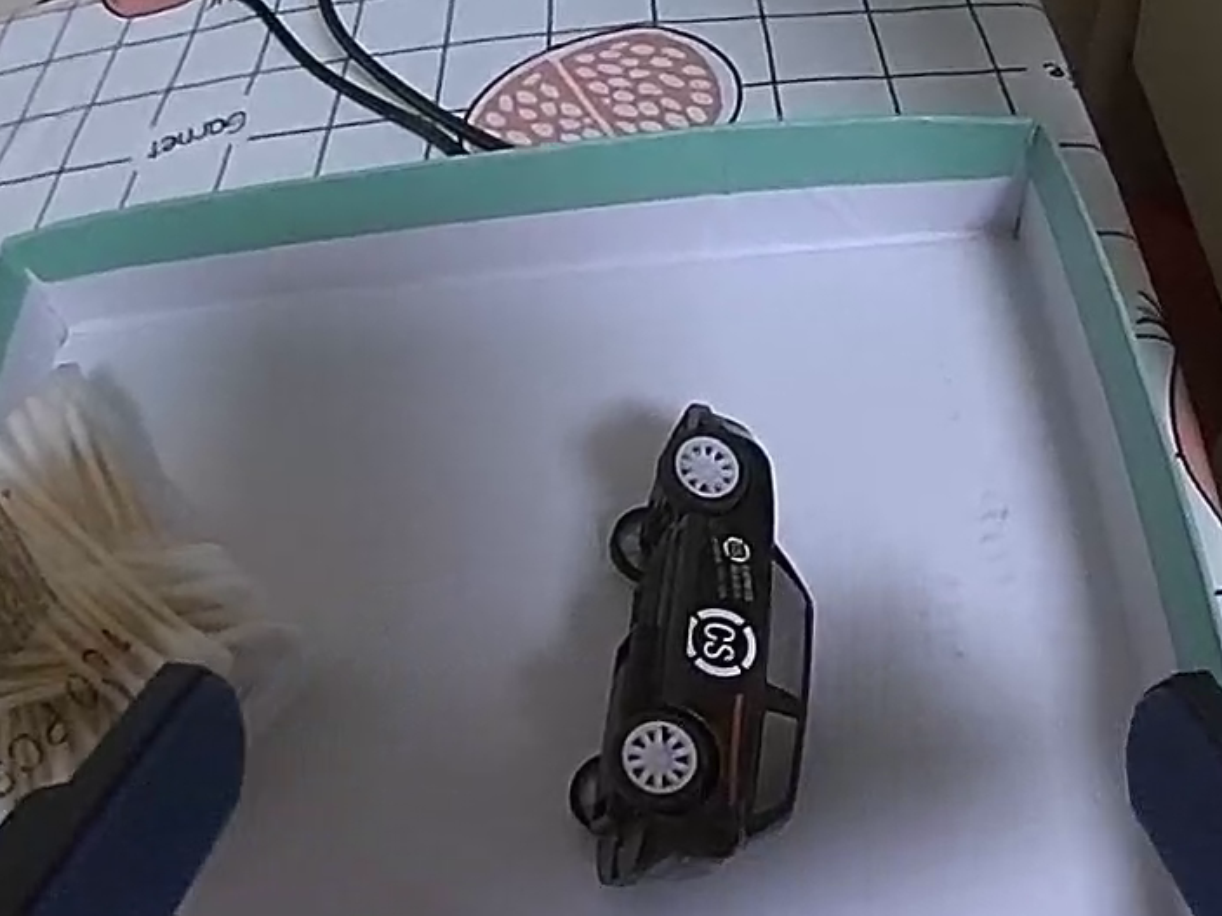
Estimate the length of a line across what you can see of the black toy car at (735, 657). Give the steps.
True size ≈ 2.6 cm
Edges: (625, 640), (807, 669)
Size in the image = sqrt((807 - 625)^2 + (669 - 640)^2) = 184 px
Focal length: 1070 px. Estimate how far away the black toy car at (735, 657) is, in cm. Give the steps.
Depth = focal length * true size / size in the image = 1070 * 2.6 / 184 = 15.1 cm
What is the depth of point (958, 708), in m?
0.162
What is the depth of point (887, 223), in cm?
21.3
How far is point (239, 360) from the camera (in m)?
0.212
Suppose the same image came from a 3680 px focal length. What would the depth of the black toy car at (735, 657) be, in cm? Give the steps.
Depth = focal length * true size / size in the image = 3680 * 2.6 / 184 = 52.0 cm
